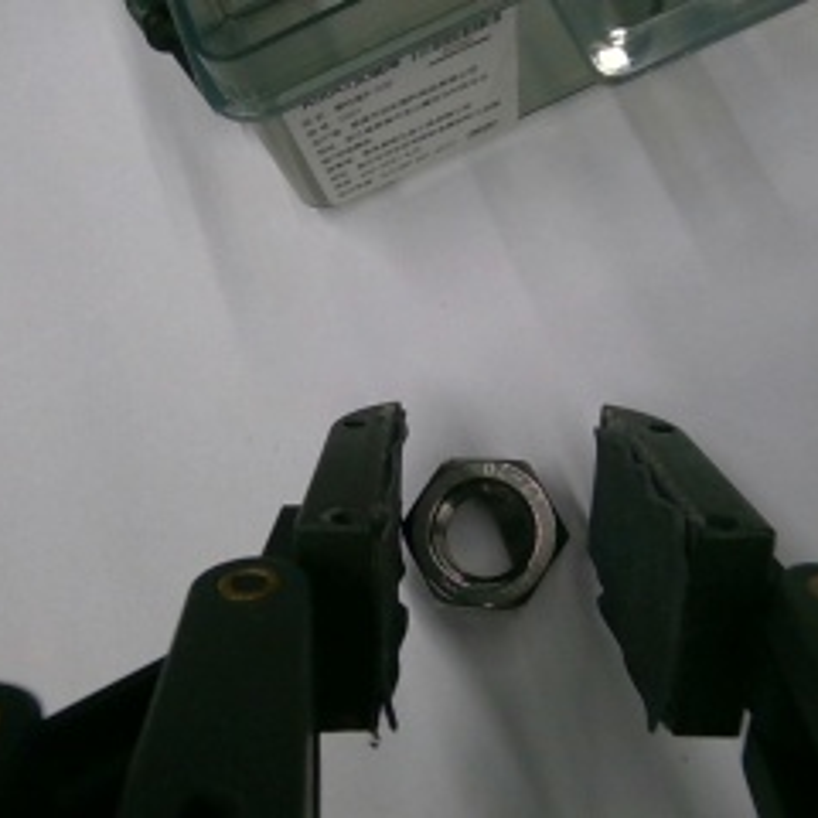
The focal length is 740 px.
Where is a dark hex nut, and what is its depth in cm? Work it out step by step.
Location: (499, 485)
Endpoints: (487, 461), (487, 608)
Span in the image = 608 - 461 = 147 px
Actual span ≈ 2.1 cm
Distance = focal length × actual span / span in the image = 740 × 2.1 / 147 = 10.6 cm
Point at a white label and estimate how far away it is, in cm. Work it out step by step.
Location: (403, 114)
Endpoints: (307, 163), (517, 58)
Span in the image = √((517 - 307)² + (163 - 58)²) = 235 px
Actual span ≈ 3.5 cm
Distance = focal length × actual span / span in the image = 740 × 3.5 / 235 = 11.0 cm
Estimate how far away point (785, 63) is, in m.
0.13
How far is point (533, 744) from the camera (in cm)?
10.8
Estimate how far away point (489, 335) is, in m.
0.12
